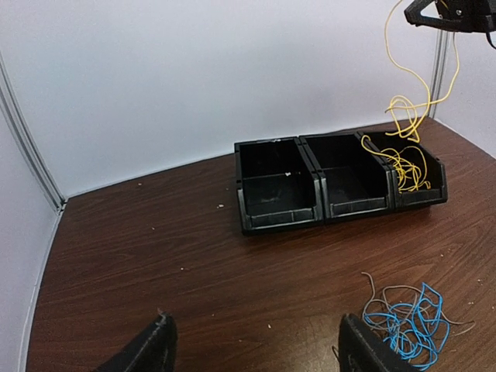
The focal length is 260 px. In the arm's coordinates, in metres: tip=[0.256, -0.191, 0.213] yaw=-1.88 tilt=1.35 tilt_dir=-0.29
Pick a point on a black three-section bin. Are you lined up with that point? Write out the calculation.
Black three-section bin: pixel (298, 198)
Where the gripper would land if it went straight down: below the picture
Gap right in the picture ≈ 0.062 m
Gap up in the picture ≈ 0.322 m
Picture right, in the arm's axes = (cos(yaw), sin(yaw)) = (cos(-1.88), sin(-1.88)) = (-0.304, -0.953)
Picture up, in the arm's axes = (-sin(yaw), cos(yaw)) = (0.953, -0.304)
Move = gap right × picture right + gap up × picture up = 0.062 × (-0.304, -0.953) + 0.322 × (0.953, -0.304) = (0.288, -0.157) m
New position = tip + move = (0.256, -0.191) + (0.288, -0.157) = (0.544, -0.348) m
Distance to move = √(0.288² + (-0.157)²) = 0.328 m
Lined up (within 0.02 m)? 0.328 ≥ 0.02, so no
